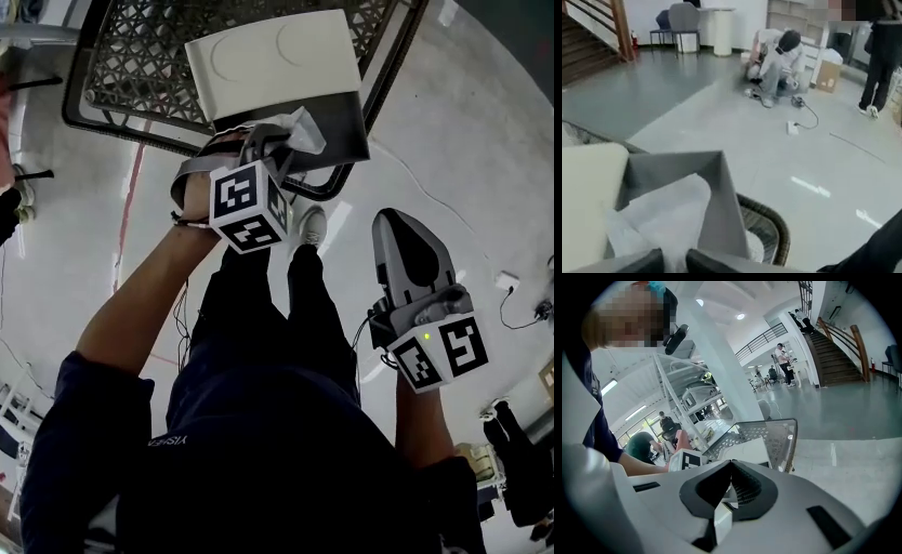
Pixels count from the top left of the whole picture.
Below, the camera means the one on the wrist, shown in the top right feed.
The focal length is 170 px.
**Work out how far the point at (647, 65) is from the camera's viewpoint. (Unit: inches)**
Looks like 84.0 inches.

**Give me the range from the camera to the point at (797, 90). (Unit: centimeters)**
Close to 224.3 centimeters.

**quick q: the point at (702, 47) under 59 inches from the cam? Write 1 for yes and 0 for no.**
0

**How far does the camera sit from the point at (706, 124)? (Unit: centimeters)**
Approximately 154.9 centimeters.

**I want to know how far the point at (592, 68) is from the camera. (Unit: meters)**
1.886 meters, roughly.

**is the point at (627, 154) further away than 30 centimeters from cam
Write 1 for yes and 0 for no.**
0

